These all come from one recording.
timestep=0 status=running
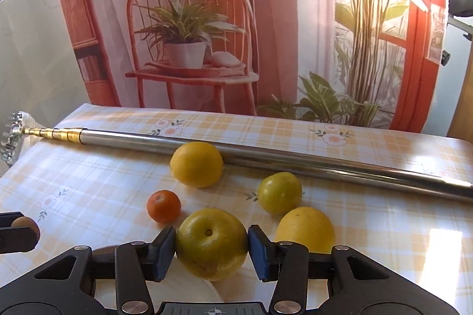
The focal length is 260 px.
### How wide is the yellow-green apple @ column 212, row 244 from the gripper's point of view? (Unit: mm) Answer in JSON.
{"value_mm": 38}

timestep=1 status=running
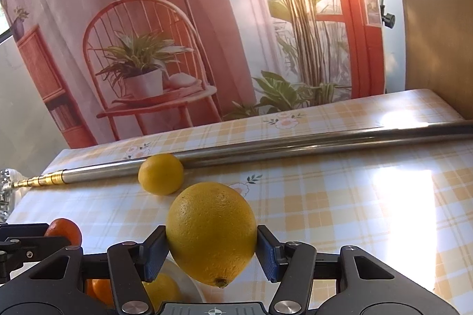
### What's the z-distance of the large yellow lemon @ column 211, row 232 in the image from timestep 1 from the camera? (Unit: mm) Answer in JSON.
{"value_mm": 115}

